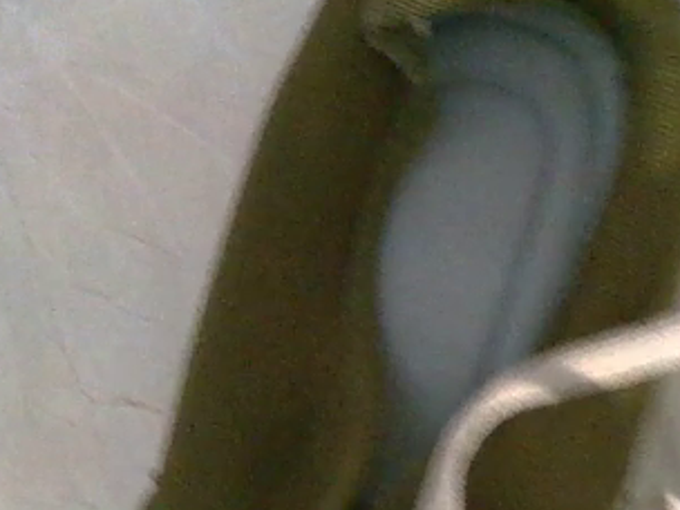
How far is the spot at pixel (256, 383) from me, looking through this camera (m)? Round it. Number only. 0.17
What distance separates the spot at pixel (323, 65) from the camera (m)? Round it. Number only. 0.15
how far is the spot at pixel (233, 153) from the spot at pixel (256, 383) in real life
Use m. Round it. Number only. 0.06
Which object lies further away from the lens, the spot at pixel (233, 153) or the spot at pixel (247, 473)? spot at pixel (233, 153)
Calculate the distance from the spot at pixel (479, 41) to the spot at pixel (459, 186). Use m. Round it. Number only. 0.03
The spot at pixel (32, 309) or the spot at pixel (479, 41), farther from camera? spot at pixel (32, 309)
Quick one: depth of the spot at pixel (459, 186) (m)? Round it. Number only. 0.16
